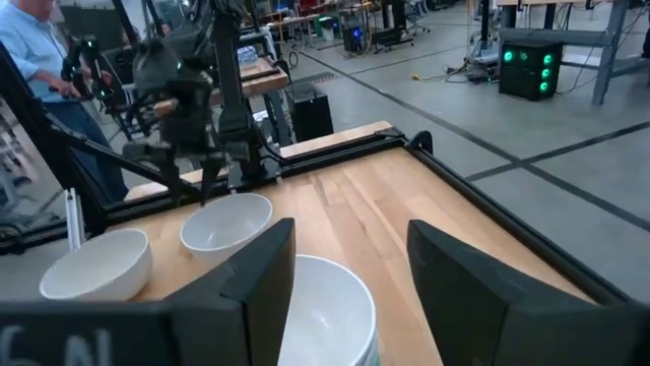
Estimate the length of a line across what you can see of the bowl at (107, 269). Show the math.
Real size ≈ 15.2 cm
Edges: (53, 264), (151, 264)
Size in the image = 151 - 53 = 98 px
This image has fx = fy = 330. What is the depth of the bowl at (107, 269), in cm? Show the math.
Distance = focal length × real size / size in the image = 330 × 15.2 / 98 = 51.2 cm
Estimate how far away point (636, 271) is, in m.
1.32
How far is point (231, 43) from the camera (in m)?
0.58
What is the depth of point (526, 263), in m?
0.43
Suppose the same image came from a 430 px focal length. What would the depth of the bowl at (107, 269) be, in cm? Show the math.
Distance = focal length × real size / size in the image = 430 × 15.2 / 98 = 66.7 cm
